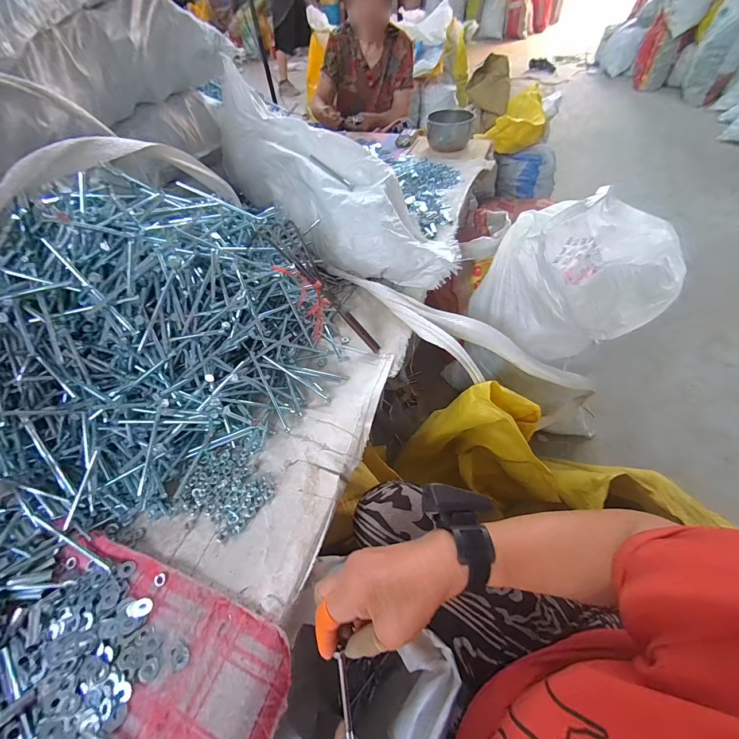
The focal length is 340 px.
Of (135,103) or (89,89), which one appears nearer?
(89,89)

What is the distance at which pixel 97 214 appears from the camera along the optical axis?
0.457 meters

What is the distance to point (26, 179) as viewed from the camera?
0.427m

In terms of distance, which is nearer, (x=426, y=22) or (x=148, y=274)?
(x=148, y=274)

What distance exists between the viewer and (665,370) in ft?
3.622

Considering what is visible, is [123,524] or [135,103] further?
[135,103]

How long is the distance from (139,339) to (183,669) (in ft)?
1.292

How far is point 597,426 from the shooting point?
3.341 feet

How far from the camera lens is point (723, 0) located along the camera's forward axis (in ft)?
5.329

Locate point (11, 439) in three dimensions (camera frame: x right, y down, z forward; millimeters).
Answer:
(-501, 98, 478)

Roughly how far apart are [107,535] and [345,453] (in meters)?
0.326

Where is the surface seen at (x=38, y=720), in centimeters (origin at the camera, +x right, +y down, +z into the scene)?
(-31.8, 33.7, 32.7)

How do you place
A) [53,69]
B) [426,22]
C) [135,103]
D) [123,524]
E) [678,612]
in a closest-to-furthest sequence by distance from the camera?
[678,612]
[123,524]
[53,69]
[135,103]
[426,22]

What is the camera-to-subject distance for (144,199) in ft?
1.641

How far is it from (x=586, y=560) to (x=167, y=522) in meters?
0.494

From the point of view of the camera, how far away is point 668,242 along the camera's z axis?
683mm

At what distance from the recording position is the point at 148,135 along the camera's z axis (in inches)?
27.24

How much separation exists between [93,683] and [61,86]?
0.800m

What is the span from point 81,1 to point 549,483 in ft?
3.572

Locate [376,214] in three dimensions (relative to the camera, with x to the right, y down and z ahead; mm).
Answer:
(13, -298, 657)

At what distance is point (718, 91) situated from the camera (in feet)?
5.977

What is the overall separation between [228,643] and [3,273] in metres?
0.497

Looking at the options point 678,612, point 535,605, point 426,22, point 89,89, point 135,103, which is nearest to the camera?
point 678,612
